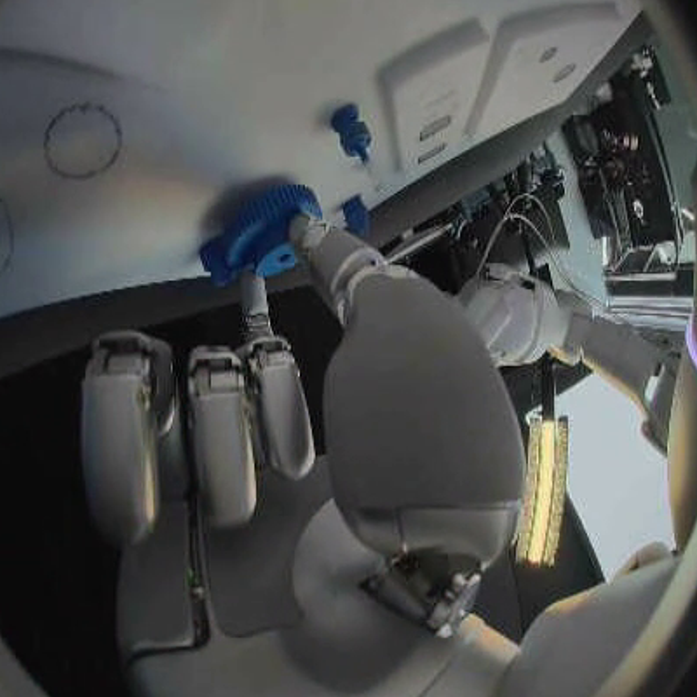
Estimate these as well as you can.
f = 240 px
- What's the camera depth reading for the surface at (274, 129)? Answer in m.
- About 0.075 m.
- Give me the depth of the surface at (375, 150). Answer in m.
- About 0.130 m.
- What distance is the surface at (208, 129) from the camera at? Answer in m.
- About 0.056 m.
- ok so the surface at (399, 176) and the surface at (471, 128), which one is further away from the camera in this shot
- The surface at (399, 176).
